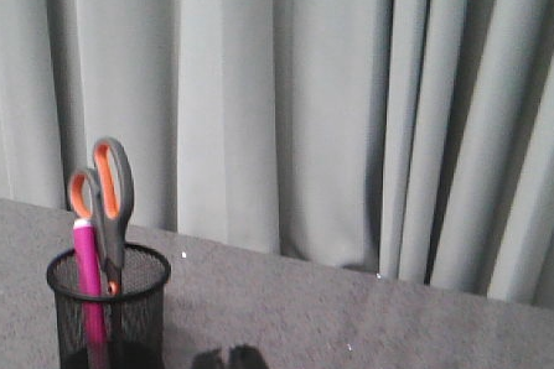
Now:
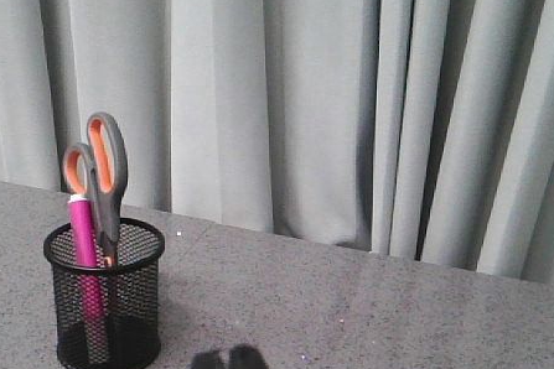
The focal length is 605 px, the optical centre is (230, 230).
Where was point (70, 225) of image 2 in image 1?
[74, 251]
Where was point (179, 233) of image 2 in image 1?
[184, 254]
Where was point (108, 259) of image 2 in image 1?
[112, 285]
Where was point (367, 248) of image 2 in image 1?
[375, 271]
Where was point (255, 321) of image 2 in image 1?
[261, 346]
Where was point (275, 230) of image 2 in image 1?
[282, 252]
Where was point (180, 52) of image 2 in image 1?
[187, 72]
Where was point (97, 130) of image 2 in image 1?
[103, 155]
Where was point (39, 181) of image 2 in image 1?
[43, 199]
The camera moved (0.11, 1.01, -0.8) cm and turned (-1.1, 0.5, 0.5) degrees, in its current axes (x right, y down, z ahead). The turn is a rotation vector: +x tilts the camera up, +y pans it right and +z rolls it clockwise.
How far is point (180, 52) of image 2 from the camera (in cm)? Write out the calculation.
Same point in image 1: (187, 72)
Lens distortion: small
Corrected for the turn = (187, 72) rotated by (1.1, -0.5, -0.5) degrees = (180, 60)
Parallax in y = 60 - 52 = 8 px, too small to triangulate
Depth by eye: about 66.7 cm
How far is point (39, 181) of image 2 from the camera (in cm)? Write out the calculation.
Same point in image 1: (43, 199)
Lens distortion: small
Corrected for the turn = (43, 199) rotated by (1.1, -0.5, -0.5) degrees = (37, 189)
Parallax in y = 189 - 181 = 8 px, too small to triangulate
Depth by eye: about 77.4 cm
